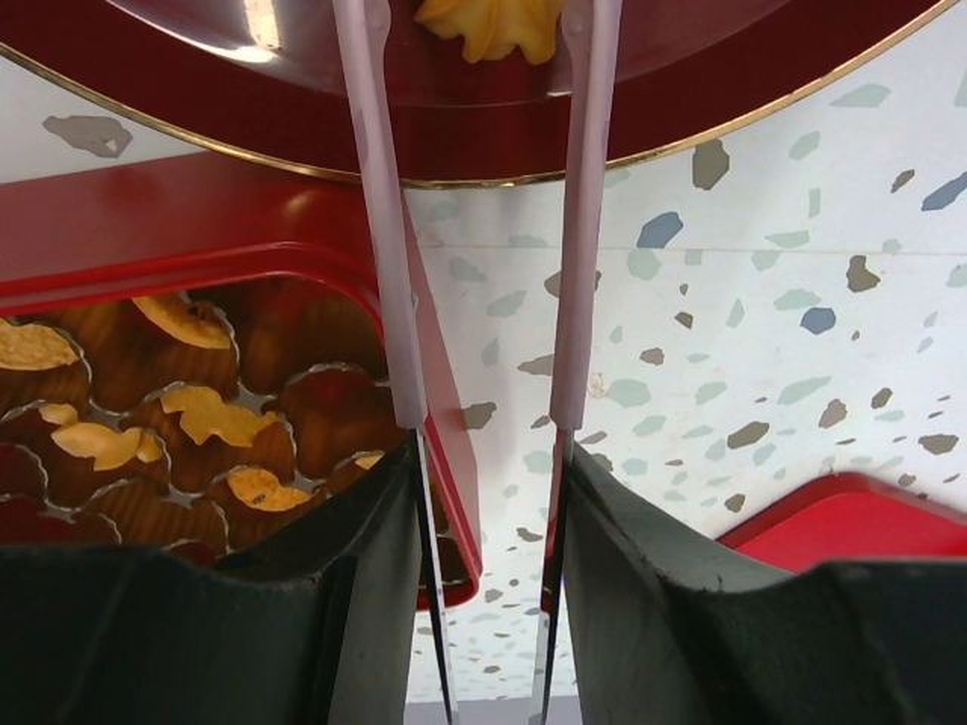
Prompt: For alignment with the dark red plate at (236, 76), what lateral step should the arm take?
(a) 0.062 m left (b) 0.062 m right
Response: (a) 0.062 m left

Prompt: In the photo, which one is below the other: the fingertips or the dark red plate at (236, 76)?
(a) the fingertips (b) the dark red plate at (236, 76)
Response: (a) the fingertips

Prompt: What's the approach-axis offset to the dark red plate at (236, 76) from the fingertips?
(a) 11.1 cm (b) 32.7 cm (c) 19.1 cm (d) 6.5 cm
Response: (d) 6.5 cm

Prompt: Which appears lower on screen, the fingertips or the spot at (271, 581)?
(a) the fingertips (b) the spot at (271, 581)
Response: (b) the spot at (271, 581)

